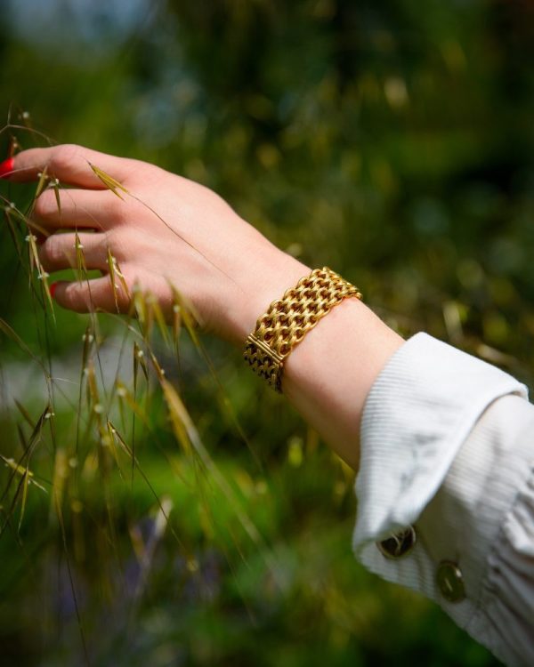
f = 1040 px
how long the gold bracelet located at [293, 321] is? (Unit: centimetres) No need to be exact. Number only.
7
i need the depth for the gold bracelet located at [293, 321]
(Unit: centimetres) No need to be exact. Number only.
56
Is the width of the gold bracelet located at [293, 321] above 1 centimetre? (Y/N)
Y.
